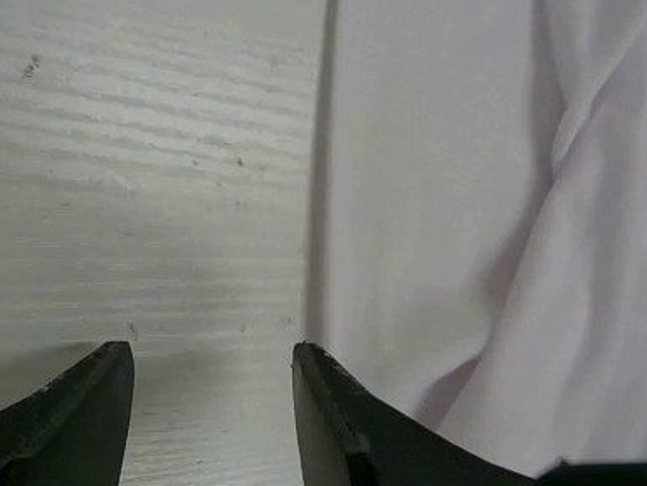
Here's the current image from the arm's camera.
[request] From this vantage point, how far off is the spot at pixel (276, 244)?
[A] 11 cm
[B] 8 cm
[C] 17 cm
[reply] C
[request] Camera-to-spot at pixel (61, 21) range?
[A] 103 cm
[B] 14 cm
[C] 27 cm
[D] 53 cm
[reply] B
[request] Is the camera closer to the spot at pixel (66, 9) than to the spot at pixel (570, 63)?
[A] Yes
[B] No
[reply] A
